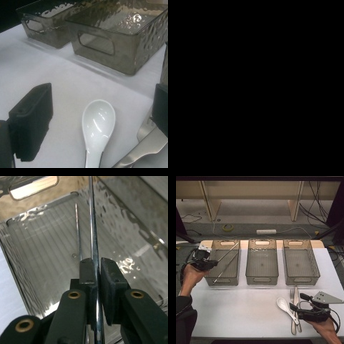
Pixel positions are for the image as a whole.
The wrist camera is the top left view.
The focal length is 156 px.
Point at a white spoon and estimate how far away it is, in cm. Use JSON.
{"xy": [98, 125], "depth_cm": 20.5}
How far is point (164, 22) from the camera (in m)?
0.28
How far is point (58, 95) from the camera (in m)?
0.26
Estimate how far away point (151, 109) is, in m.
0.21
